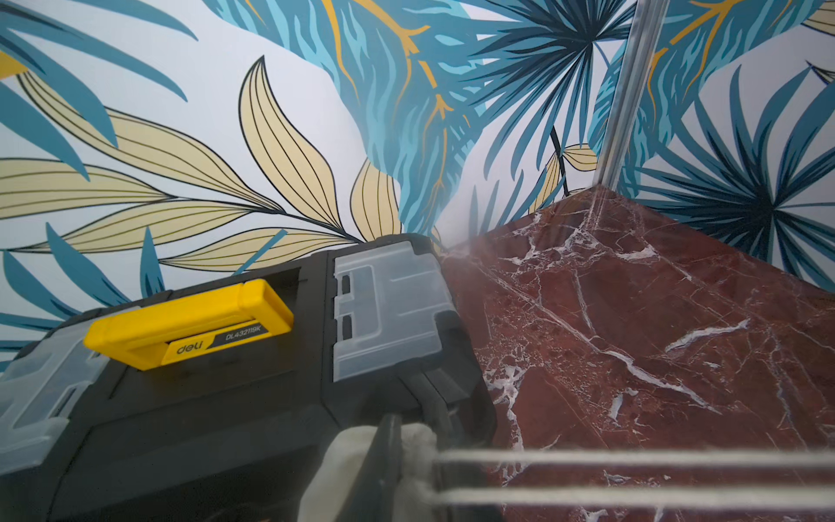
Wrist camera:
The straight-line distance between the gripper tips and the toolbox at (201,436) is 0.182 meters.
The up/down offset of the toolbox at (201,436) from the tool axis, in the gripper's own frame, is 0.096 meters down.
